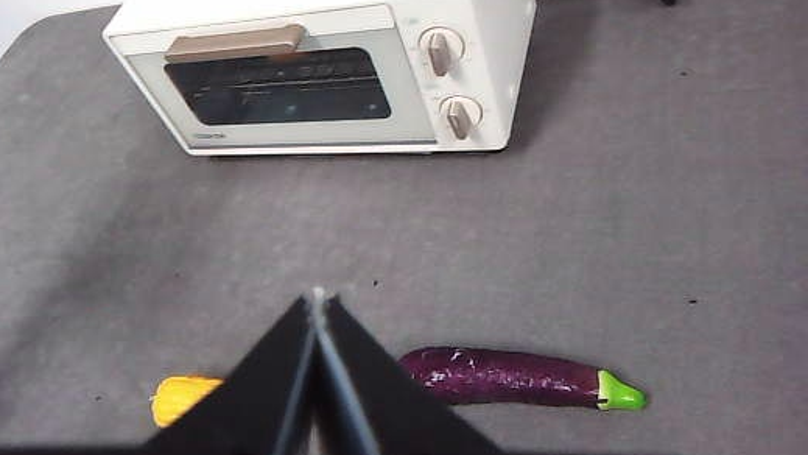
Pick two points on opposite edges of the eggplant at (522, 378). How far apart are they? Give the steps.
Physical size: about 3.3 cm
Opposite edges: (522, 403), (523, 355)
Size in pixels = sqrt((523 - 522)^2 + (403 - 355)^2) = 48 px
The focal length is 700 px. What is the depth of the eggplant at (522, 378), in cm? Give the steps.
Distance = focal length * physical size / size in pixels = 700 * 3.3 / 48 = 48.1 cm
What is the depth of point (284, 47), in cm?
57.6
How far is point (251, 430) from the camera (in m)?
0.08
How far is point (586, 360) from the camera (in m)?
0.51
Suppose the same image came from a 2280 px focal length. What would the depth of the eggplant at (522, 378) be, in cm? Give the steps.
Distance = focal length * physical size / size in pixels = 2280 * 3.3 / 48 = 156.8 cm
